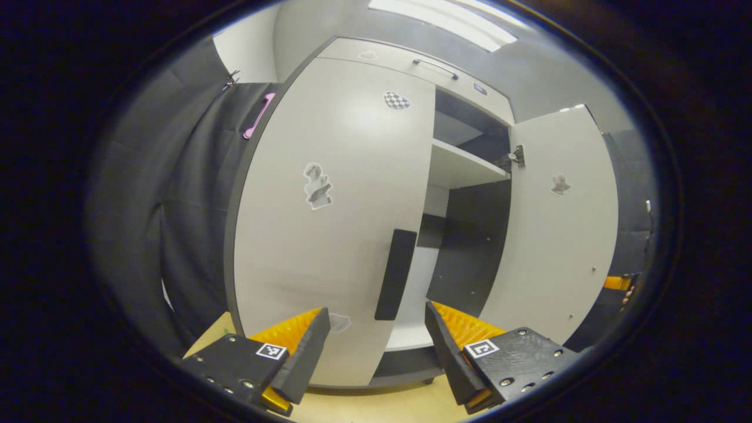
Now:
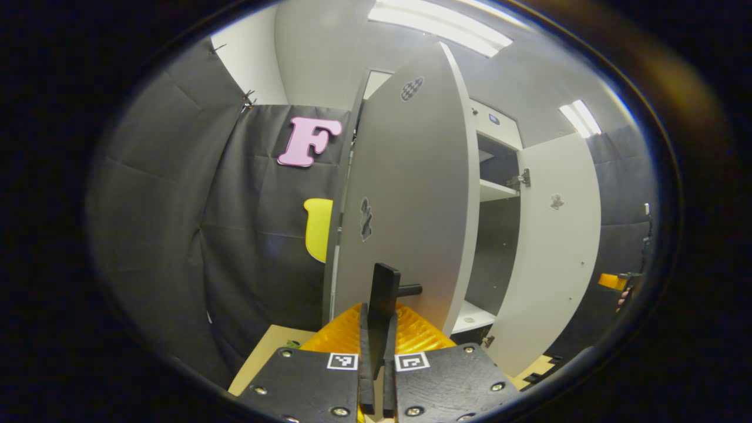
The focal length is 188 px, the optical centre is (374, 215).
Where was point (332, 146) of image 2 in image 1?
hidden
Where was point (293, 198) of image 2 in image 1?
hidden
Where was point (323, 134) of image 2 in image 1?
hidden
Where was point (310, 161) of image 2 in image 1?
hidden
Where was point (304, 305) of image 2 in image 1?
hidden
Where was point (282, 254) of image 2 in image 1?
hidden
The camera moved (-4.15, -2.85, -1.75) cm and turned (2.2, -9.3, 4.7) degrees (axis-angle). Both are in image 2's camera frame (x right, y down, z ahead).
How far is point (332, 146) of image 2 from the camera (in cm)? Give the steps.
Same point in image 1: hidden, so can't triangulate
Depth: about 52.7 cm
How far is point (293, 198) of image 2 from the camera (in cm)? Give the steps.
Same point in image 1: hidden, so can't triangulate
Depth: about 49.7 cm
